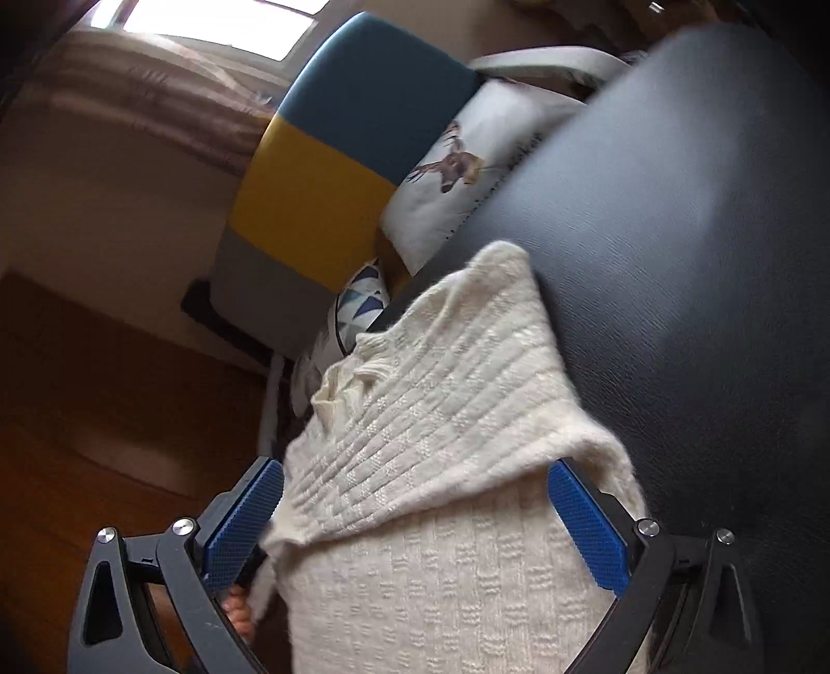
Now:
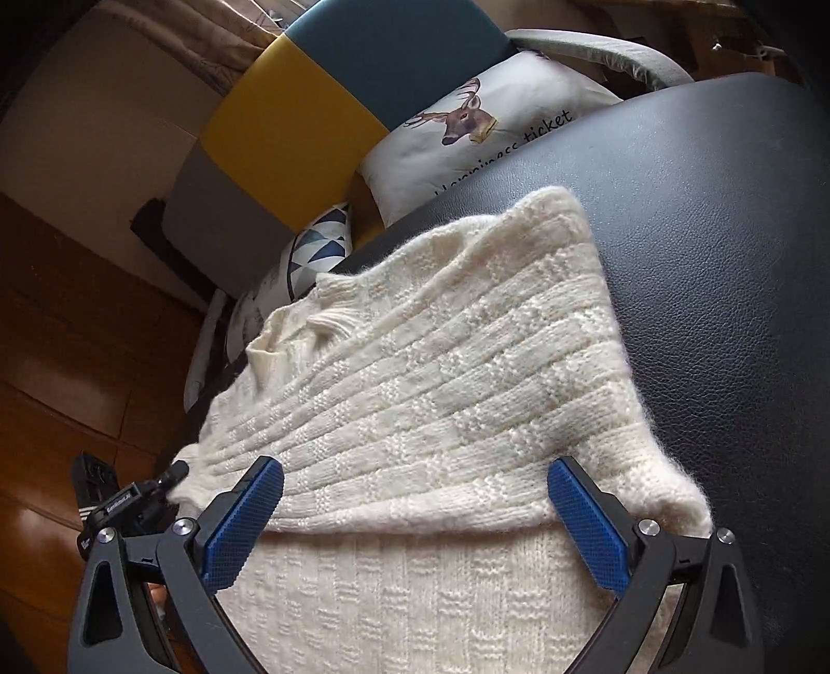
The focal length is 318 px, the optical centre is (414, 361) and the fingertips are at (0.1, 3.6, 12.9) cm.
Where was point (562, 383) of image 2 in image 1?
[509, 381]
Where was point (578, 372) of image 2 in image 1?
[518, 372]
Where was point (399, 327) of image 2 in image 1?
[416, 366]
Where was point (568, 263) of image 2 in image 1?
[509, 298]
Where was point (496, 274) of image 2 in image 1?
[467, 317]
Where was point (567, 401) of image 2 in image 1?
[512, 391]
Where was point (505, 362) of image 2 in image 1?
[476, 375]
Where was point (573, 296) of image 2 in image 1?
[514, 321]
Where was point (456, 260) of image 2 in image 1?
[443, 311]
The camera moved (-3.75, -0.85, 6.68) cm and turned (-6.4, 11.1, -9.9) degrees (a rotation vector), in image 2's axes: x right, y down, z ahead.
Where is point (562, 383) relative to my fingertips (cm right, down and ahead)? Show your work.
In image 1: (509, 381)
Lens distortion: small
With the camera's turn undone = (509, 381) rotated by (6.4, -11.1, 9.9) degrees = (443, 356)
Disparity in x = 443 − 562 = -119 px
Pixels from centre = 443 − 414 = 29 px
Depth = (focal length × move right − pixels from centre × move ahead) ÷ disparity = (318 × (-3.75) − 29 × 6.68) ÷ (-119) = (-1192.5 − 193.72) ÷ (-119) = -1386.22 ÷ (-119) = 11.6 cm
Right of the camera ≈ 5.9 cm
Down from the camera ≈ 0.9 cm
Offset = (right, down, depth) − fingertips = (5.9, 0.9, 11.6) − (0.1, 3.6, 12.9) = (5.8, -2.7, -1.3) cm
If I closed now, would that point be between the fingertips? no
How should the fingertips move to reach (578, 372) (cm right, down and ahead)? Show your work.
In image 1: (518, 372)
Lens distortion: small
With the camera's turn undone = (518, 372) rotated by (6.4, -11.1, 9.9) degrees = (453, 349)
Disparity in x = 453 − 578 = -125 px
Pixels from centre = 453 − 414 = 39 px
Depth = (focal length × move right − pixels from centre × move ahead) ÷ disparity = (318 × (-3.75) − 39 × 6.68) ÷ (-125) = (-1192.5 − 260.52) ÷ (-125) = -1453.02 ÷ (-125) = 11.6 cm
Right of the camera ≈ 6.6 cm
Down from the camera ≈ 0.4 cm
Offset = (right, down, depth) − fingertips = (6.6, 0.4, 11.6) − (0.1, 3.6, 12.9) = (6.5, -3.2, -1.3) cm
If I closed now, would that point be between the fingertips? no
